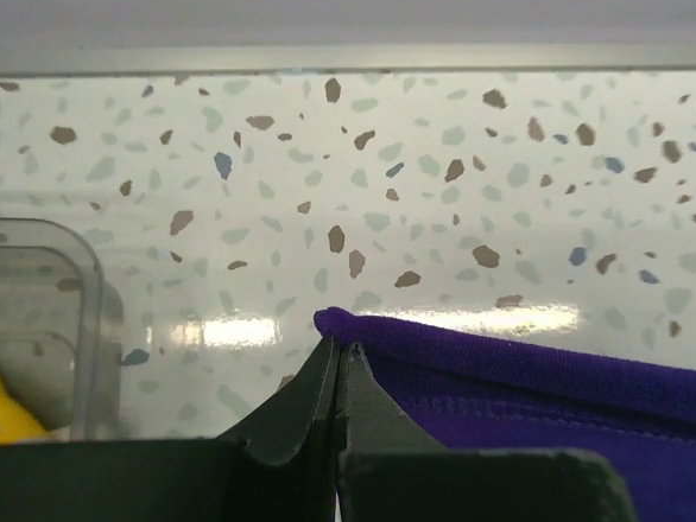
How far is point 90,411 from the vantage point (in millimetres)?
239

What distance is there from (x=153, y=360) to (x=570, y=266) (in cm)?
31.4

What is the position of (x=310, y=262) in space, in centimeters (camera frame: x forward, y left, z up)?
(34.3, 2.7, -0.1)

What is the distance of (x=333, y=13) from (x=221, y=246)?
0.196m

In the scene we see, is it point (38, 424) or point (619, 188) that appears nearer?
point (38, 424)

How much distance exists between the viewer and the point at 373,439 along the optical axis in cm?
7.2

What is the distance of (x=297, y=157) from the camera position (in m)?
0.356

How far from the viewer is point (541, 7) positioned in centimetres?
35.2

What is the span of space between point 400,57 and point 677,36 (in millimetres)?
232

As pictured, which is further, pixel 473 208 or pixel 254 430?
pixel 473 208

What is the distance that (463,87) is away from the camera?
0.366 m

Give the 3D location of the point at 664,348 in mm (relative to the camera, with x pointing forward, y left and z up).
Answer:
(333, -237, -65)

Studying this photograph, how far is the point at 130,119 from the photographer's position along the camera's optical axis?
0.361 m

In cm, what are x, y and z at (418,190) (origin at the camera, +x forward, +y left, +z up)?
(35.2, -5.4, 5.4)

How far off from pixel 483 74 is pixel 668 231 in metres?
0.190

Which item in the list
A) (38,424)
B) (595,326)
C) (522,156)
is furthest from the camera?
(522,156)

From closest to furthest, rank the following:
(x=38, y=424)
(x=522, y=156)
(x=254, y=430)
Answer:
(x=254, y=430) < (x=38, y=424) < (x=522, y=156)

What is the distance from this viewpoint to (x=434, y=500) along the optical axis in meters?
0.030

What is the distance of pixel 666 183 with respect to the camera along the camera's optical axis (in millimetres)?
354

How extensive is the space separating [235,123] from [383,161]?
117 millimetres

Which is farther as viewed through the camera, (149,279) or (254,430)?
(149,279)

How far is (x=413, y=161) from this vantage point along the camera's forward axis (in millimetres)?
356
